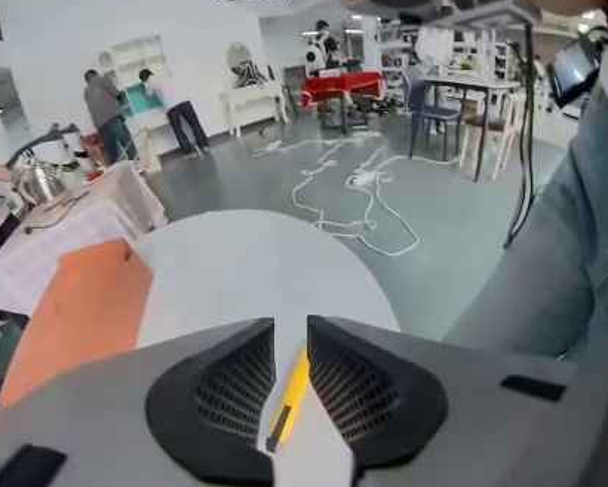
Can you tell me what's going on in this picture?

A gripper reaches over a round white surface with a slim yellow and black object between its jaws, in a large room with furniture, cables on the floor and people in the background.

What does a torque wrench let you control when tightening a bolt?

How much turning force is applied

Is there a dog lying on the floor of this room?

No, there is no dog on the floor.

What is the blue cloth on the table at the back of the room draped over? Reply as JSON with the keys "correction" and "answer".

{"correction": "The cloth at the back is red, not blue", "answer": "a table"}

What's the camera depth reading for the round white table near <251, 263>? A rough figure will do.

0.3 m, roughly.

distance from camera to pixel <181, 82>? A rough figure will do.

Somewhere near 2.5 m.

